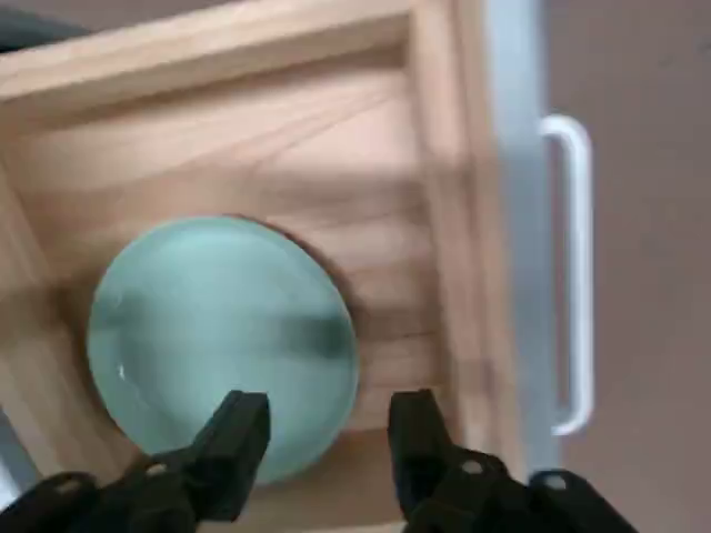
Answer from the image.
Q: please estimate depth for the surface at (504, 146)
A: 0.140 m
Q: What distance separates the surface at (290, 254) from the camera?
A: 0.251 m
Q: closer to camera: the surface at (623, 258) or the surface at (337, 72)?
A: the surface at (337, 72)
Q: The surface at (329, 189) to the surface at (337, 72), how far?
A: 0.066 m
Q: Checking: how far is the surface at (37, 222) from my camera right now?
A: 0.275 m
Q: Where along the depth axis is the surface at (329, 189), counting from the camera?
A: 0.264 m
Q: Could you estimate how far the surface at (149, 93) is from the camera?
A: 0.237 m
